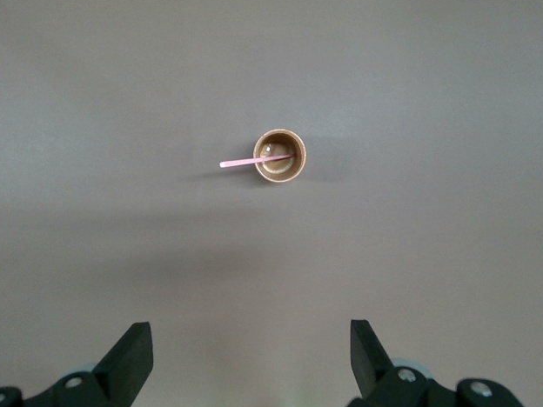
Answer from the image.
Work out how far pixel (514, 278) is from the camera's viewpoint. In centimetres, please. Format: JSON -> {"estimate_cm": 66.4}
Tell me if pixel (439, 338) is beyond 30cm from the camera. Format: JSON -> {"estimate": true}
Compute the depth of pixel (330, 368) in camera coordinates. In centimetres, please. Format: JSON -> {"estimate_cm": 69.0}
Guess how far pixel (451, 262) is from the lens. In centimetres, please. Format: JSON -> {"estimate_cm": 65.9}
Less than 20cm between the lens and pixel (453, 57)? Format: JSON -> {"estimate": false}
